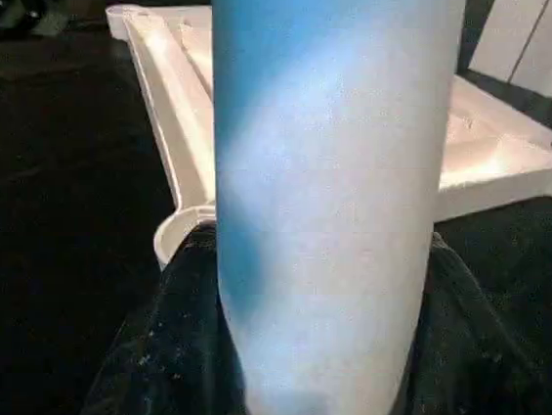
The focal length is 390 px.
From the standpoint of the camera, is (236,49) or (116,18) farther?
(116,18)

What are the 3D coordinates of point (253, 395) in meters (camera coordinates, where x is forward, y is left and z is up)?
(0.081, 0.005, -0.039)

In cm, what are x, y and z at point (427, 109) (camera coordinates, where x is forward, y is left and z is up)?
(6.4, -2.5, 1.6)

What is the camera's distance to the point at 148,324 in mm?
66

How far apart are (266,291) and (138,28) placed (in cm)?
50.7

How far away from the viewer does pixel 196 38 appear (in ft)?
1.620

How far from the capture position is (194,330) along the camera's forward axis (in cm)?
6.8

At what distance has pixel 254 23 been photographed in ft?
0.200

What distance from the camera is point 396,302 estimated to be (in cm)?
7.4

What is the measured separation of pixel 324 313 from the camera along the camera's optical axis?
7.1 centimetres

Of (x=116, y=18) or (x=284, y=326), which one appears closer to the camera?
(x=284, y=326)

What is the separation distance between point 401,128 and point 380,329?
0.126 feet

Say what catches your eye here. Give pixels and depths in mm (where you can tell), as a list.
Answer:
- round corner socket [175,232]
- tube [335,190]: 64 mm

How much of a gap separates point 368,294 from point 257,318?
0.071 feet

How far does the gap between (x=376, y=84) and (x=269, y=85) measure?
1.7 cm

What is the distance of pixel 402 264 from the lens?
7.2cm

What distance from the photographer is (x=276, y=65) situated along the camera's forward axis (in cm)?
6.1
